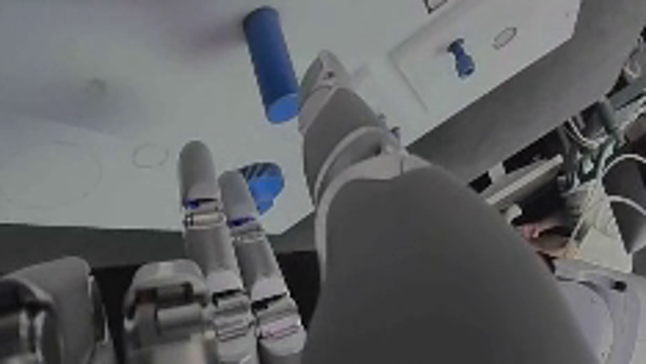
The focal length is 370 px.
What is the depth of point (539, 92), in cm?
43.5
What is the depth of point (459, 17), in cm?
21.5
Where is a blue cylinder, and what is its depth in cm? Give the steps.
Pixel: (274, 67)
Endpoints: (259, 10), (287, 120)
Span in the image = √((287 - 259)² + (120 - 10)²) = 114 px
Actual span ≈ 4.2 cm
Depth = focal length × actual span / span in the image = 370 × 4.2 / 114 = 13.6 cm
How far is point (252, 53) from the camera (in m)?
0.141
